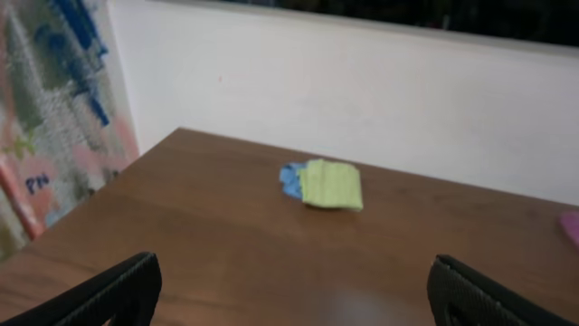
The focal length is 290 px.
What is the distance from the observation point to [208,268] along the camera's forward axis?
54.8cm

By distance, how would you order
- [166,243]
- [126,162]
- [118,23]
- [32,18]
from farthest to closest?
[126,162] > [118,23] > [32,18] > [166,243]

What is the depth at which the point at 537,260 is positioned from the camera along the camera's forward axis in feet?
2.057

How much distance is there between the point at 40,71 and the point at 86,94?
0.146 metres

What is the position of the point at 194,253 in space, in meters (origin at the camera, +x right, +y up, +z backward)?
(-0.192, -0.175, -0.575)

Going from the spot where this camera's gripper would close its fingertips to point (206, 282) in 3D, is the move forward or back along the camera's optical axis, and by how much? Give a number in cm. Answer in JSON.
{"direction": "forward", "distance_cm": 42.9}

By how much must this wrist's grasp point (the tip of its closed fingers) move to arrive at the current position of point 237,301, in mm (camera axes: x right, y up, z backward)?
(-92, -201, -404)

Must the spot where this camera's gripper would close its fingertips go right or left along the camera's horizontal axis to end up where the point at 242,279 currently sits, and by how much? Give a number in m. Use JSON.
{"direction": "left", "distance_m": 0.090}

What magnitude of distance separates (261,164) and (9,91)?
24.47 inches

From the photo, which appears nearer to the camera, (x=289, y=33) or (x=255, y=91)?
(x=289, y=33)

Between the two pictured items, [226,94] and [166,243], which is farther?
[226,94]

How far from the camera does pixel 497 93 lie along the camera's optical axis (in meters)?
0.754

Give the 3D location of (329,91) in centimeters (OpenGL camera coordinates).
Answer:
(11.0, 21.1, -85.6)

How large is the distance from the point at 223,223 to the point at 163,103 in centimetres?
58.1

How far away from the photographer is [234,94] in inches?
36.81

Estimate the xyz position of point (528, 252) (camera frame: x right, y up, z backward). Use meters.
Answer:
(0.526, -0.197, -0.645)

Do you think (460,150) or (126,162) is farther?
(126,162)

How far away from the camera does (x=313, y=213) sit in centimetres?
69.8

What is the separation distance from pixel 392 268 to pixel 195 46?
31.79 inches

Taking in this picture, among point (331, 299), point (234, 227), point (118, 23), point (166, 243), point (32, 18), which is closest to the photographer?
point (331, 299)

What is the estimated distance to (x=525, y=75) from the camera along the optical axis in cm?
72.0

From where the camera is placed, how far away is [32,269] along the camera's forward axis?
0.517 m

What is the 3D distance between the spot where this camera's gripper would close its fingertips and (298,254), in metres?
0.520

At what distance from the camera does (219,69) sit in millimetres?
905

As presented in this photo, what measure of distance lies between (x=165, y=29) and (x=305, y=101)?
47.9 cm

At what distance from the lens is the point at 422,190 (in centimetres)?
81.2

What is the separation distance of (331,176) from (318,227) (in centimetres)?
13.5
